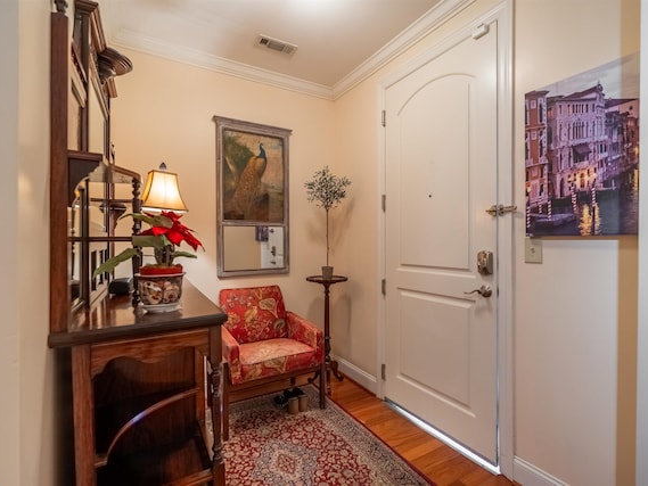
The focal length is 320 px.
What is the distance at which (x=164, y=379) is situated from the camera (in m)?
1.47

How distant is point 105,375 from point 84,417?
0.43m

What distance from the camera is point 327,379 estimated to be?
261 centimetres

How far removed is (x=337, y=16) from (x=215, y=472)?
8.31 feet

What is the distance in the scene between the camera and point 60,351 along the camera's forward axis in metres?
1.11

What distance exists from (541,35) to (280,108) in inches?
80.7

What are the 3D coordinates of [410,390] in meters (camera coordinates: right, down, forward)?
(0.62, 1.04, 2.26)

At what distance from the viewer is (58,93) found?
0.96m

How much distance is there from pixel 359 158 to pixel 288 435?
2161mm

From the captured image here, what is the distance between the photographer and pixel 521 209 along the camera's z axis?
1.60 metres

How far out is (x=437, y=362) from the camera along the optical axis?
2057mm

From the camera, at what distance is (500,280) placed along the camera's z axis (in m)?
1.69

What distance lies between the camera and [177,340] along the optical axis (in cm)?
109

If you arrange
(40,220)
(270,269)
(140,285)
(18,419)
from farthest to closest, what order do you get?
(270,269) → (140,285) → (40,220) → (18,419)

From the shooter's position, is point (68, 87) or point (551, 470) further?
point (551, 470)

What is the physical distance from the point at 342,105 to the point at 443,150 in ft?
4.64

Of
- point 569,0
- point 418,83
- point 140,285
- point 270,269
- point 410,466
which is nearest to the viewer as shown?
point 140,285

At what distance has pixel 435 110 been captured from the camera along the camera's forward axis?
2.06 metres

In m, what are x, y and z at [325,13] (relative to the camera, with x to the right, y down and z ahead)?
(0.01, -1.48, 2.07)

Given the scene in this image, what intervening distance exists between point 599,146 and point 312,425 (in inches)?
85.6

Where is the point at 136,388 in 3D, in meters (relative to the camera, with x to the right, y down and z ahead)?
(-0.80, 0.62, 1.41)

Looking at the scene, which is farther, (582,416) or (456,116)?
(456,116)

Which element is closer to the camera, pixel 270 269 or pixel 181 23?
pixel 181 23
